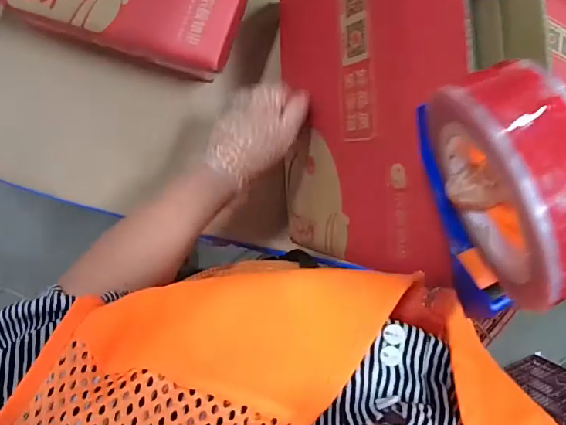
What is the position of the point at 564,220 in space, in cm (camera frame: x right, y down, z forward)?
(10.7, 0.5, 16.0)

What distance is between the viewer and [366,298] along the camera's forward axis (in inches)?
10.59

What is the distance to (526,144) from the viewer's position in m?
0.163

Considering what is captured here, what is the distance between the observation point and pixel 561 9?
1.883ft

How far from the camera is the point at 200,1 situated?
46.0 centimetres

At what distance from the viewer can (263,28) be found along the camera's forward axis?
1.901 feet

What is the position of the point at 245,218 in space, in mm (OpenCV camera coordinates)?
(-47, 8, 592)

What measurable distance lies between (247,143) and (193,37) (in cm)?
13.7

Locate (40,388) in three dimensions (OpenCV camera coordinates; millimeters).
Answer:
(-112, 80, 183)

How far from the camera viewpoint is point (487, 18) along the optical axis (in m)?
0.379

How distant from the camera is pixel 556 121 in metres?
0.162

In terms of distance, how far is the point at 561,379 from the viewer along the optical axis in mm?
1428

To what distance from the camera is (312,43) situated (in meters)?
0.488
